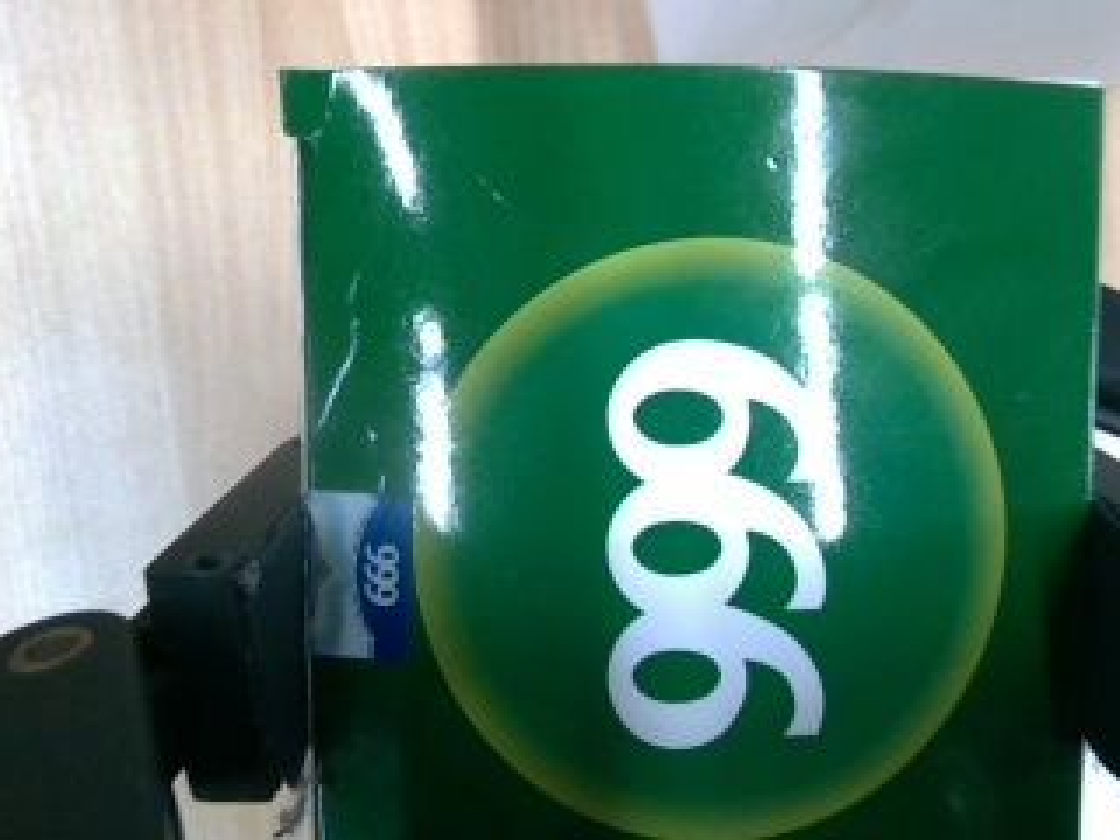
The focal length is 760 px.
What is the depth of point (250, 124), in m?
0.20
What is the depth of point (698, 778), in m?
0.08
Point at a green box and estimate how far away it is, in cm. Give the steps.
Pixel: (701, 288)
Endpoints: (309, 453), (1086, 453)
Size in pixels = 1086 - 309 = 777 px
Actual size ~ 7.6 cm
Distance from the camera = focal length * actual size / size in pixels = 760 * 7.6 / 777 = 7.4 cm
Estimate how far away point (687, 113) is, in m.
0.07
